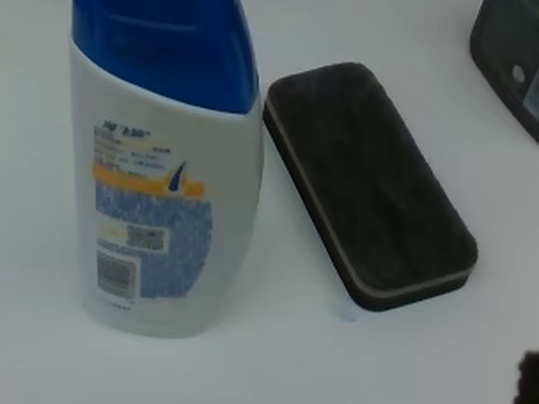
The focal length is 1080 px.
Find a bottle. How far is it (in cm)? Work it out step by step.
Position in the image: (160, 142)
Opposite edges: (75, 144), (263, 134)
Size in the image = sqrt((263 - 75)^2 + (144 - 134)^2) = 188 px
Real size ≈ 5.6 cm
Distance from the camera = focal length * real size / size in the image = 1080 * 5.6 / 188 = 32.2 cm
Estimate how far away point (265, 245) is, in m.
0.426
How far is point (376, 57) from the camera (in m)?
0.490
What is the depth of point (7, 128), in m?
0.460
